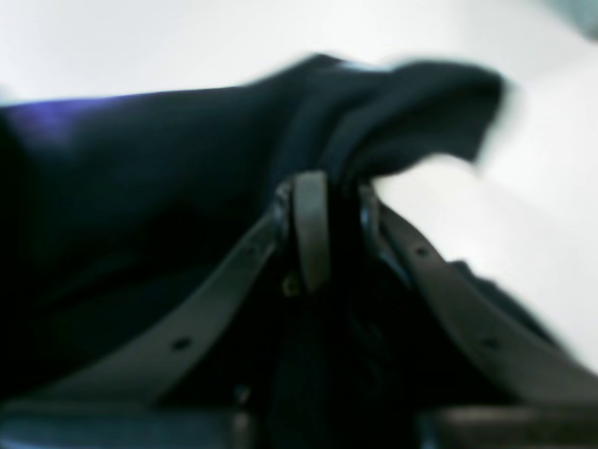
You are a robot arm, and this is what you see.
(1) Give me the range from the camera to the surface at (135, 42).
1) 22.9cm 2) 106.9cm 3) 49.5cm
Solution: 1) 22.9cm
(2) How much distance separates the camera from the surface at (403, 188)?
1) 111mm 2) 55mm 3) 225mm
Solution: 3) 225mm
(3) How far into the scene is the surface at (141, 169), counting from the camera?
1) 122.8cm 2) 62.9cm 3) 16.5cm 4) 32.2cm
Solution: 3) 16.5cm
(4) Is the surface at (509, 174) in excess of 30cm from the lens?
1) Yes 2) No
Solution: 2) No
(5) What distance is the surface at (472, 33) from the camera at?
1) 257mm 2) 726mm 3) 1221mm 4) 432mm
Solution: 1) 257mm
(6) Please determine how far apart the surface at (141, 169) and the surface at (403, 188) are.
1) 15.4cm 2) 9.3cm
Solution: 1) 15.4cm
